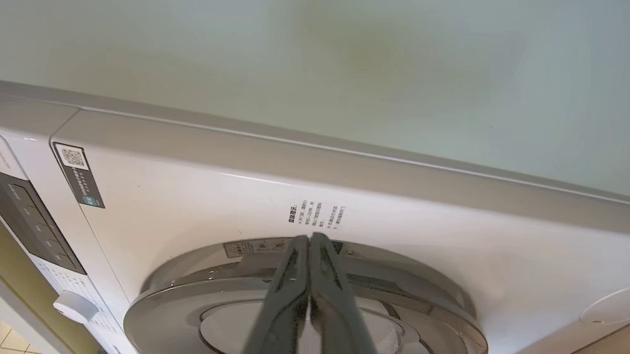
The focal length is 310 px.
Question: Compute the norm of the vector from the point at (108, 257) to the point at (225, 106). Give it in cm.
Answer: It comes to 22.0 centimeters.

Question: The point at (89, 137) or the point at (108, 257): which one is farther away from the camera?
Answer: The farther one is the point at (108, 257).

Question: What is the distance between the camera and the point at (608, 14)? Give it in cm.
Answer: About 18.5 centimeters.

